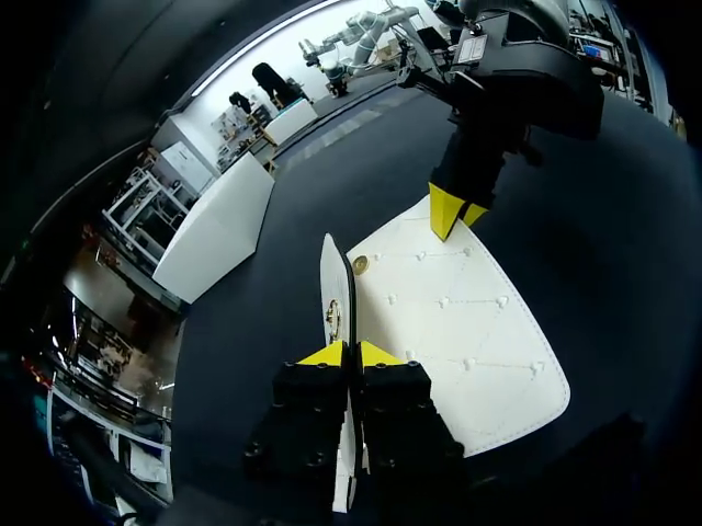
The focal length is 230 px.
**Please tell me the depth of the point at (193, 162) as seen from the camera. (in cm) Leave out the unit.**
374.9

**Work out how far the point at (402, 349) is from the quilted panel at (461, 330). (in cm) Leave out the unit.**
4.1

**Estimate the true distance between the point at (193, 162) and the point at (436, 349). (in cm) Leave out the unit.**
538.2

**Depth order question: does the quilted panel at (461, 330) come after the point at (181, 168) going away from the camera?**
No.

